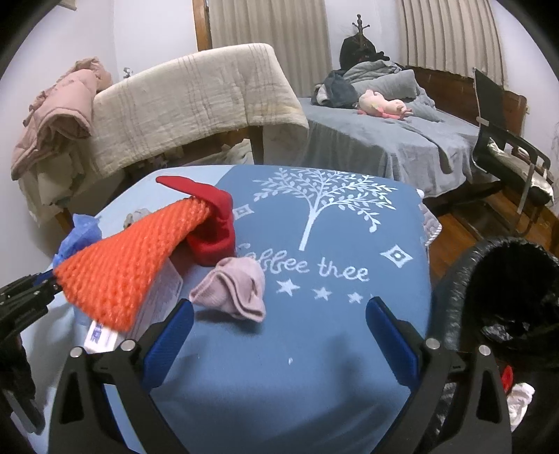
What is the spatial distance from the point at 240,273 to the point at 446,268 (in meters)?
0.980

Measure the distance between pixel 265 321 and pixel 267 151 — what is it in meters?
0.600

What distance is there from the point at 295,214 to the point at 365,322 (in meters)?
0.150

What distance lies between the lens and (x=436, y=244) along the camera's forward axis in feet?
2.769

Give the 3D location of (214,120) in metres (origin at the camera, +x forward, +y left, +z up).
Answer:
(0.531, 0.188, 0.338)

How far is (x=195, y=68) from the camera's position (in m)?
0.415

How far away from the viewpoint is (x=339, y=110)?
1.158m

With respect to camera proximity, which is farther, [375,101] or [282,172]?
[375,101]

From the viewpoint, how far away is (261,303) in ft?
0.464

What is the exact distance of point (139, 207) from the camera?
1.068 ft

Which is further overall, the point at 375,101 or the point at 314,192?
the point at 375,101

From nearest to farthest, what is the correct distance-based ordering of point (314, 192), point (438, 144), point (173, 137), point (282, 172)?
point (314, 192)
point (282, 172)
point (173, 137)
point (438, 144)

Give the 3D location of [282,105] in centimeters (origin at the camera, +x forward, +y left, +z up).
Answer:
(50.6, -0.8, 36.1)

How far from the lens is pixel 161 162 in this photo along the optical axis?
80.85 inches

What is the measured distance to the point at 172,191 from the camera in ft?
1.143

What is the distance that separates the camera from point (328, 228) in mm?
229

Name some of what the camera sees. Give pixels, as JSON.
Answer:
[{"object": "black-lined trash bin", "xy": [489, 279]}]

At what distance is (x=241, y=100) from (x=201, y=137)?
0.159 m
